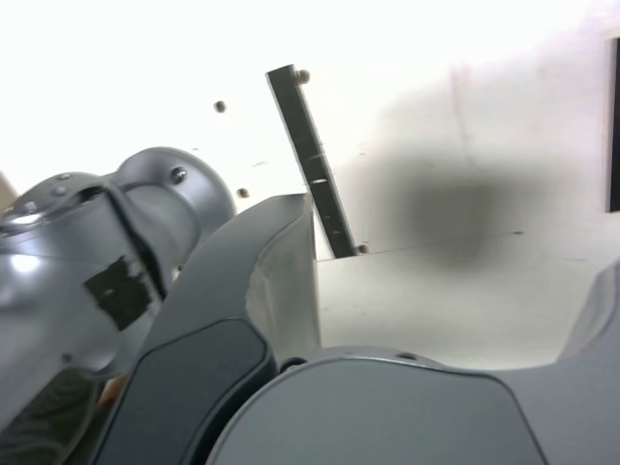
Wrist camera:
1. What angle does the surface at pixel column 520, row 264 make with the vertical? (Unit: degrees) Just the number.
90
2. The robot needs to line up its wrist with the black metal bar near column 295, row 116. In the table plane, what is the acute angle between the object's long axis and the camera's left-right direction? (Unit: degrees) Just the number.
70
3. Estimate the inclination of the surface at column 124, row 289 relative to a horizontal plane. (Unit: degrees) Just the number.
78
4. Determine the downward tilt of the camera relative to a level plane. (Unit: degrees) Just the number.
57
